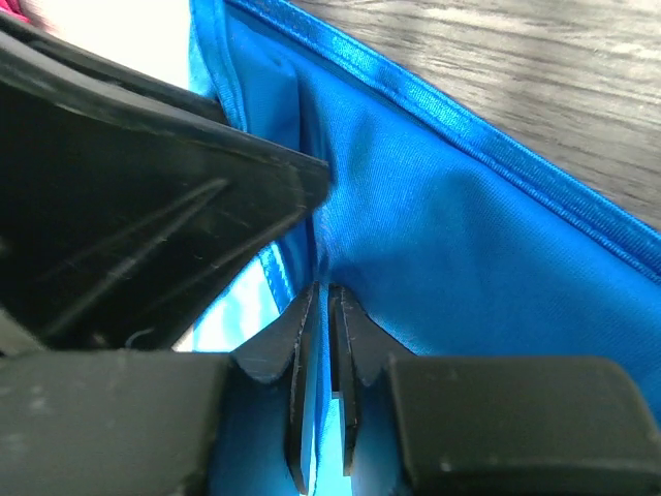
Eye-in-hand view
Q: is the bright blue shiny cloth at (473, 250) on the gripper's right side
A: yep
